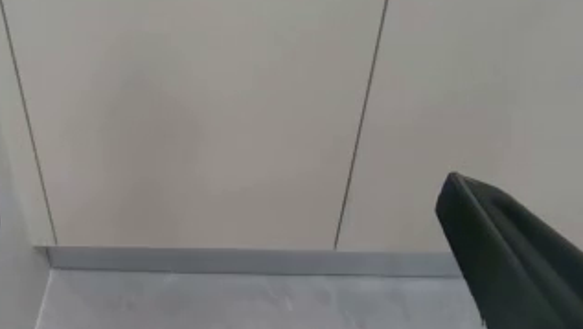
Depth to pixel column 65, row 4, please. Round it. about 61 cm
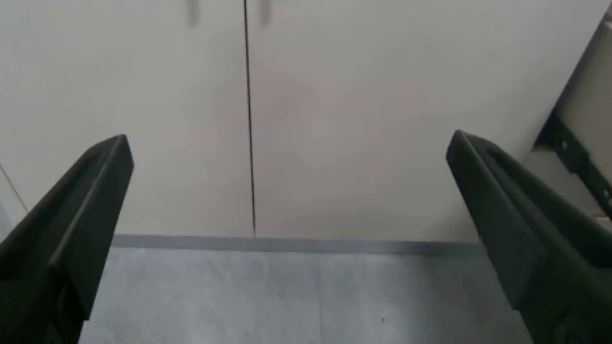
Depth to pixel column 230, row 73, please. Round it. about 53 cm
